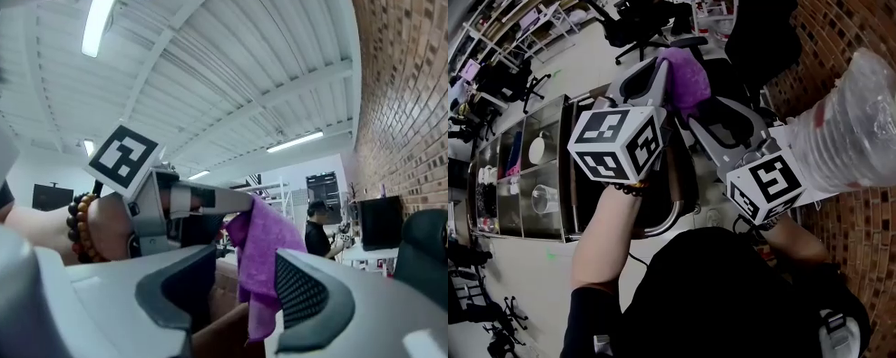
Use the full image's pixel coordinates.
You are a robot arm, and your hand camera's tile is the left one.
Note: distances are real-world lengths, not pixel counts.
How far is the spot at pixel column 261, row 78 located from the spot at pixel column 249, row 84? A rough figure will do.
24cm
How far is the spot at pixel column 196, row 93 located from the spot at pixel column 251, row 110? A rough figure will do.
110cm
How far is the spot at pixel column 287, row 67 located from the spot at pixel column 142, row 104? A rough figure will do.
274cm
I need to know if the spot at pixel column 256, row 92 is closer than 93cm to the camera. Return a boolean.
False
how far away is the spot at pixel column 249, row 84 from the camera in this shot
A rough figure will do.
203cm
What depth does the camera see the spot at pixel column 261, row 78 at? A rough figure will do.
188cm
